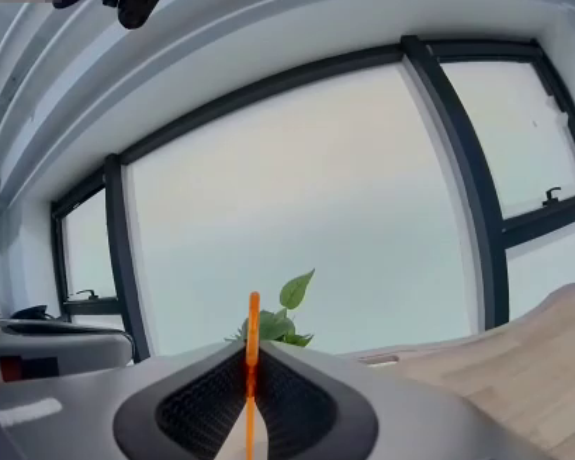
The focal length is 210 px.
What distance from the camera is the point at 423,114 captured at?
2.464 feet

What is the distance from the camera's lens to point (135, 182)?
1025mm

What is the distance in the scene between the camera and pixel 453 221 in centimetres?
71.4

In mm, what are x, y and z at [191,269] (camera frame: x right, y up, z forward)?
(-444, -183, 915)

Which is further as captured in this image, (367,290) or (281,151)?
(281,151)

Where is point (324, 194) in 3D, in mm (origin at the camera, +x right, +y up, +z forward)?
(142, 136, 820)

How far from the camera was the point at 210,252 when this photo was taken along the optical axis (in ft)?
2.958

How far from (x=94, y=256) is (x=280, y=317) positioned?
4.672 ft

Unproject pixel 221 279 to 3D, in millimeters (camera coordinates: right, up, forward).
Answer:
(-287, -216, 883)

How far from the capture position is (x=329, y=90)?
0.838 meters

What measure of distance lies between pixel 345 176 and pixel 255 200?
0.372 m

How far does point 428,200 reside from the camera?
0.740 metres

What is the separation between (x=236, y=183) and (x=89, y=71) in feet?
3.027

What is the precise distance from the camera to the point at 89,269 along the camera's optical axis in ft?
3.428

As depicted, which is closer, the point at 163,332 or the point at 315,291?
the point at 315,291

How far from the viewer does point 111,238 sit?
926mm

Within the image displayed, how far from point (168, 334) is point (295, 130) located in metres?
1.165

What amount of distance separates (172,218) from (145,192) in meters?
0.262

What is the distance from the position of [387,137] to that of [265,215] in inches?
22.92

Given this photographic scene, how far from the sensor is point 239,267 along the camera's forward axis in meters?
0.869
